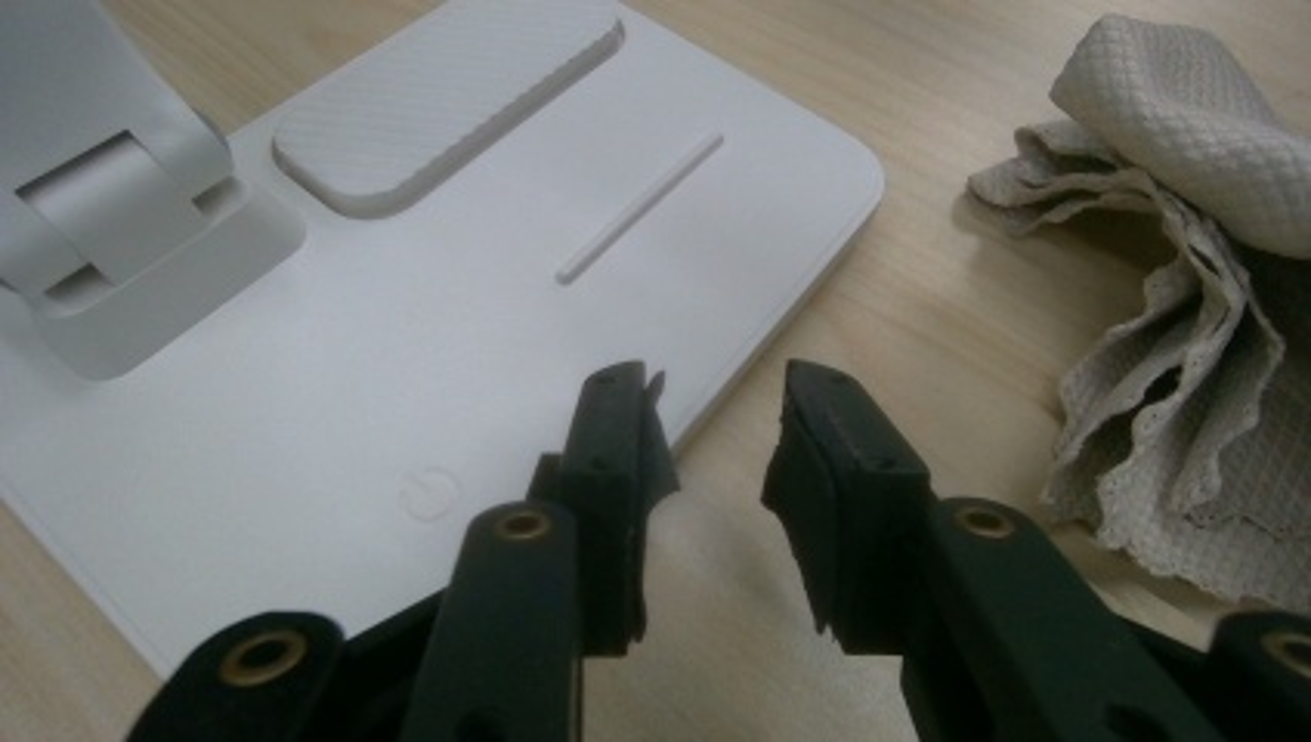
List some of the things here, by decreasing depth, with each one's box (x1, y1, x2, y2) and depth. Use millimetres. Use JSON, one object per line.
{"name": "beige cloth", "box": [968, 15, 1311, 612], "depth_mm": 123}
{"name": "white plastic stand", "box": [0, 9, 884, 671], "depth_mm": 117}
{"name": "white plastic stand", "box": [0, 0, 303, 380], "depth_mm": 109}

